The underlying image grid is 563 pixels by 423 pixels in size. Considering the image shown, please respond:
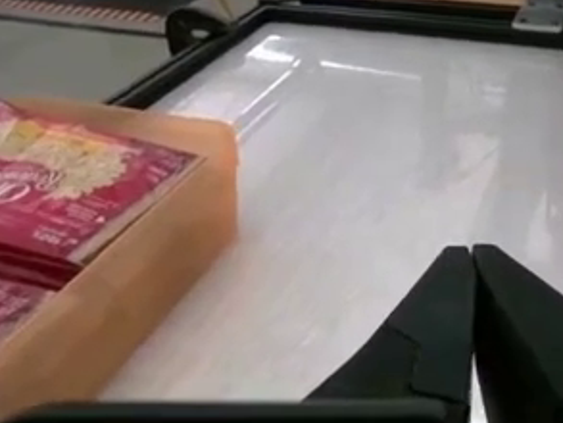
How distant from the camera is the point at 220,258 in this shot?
395 millimetres

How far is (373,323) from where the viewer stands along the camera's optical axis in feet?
1.086

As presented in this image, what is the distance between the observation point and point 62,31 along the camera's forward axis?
341.0 cm

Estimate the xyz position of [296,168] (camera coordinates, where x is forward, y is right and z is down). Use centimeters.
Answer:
(46.7, 1.3, -3.2)

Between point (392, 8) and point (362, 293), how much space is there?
447 mm

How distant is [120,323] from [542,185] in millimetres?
273

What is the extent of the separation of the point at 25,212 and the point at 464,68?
390mm

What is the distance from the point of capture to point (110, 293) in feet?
1.035

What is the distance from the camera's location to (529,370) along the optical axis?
65 millimetres

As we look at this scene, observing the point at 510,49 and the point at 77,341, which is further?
the point at 510,49

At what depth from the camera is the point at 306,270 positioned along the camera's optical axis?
37.4cm

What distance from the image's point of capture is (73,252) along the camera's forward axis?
0.315 meters

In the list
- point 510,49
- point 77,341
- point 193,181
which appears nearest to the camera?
point 77,341

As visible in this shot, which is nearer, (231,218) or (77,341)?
(77,341)

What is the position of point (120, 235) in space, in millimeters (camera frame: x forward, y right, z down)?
(326, -76, 11)

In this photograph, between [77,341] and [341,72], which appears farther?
[341,72]

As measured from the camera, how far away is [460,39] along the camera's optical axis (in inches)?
24.16

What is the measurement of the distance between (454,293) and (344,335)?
0.252 m

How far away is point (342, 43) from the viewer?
0.645 metres

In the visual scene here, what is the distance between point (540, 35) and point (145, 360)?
1.532 ft

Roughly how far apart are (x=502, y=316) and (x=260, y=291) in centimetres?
29.6

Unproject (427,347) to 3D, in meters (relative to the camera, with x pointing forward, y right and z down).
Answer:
(0.068, 0.016, 0.015)

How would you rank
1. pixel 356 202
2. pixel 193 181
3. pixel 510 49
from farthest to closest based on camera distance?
pixel 510 49 > pixel 356 202 > pixel 193 181
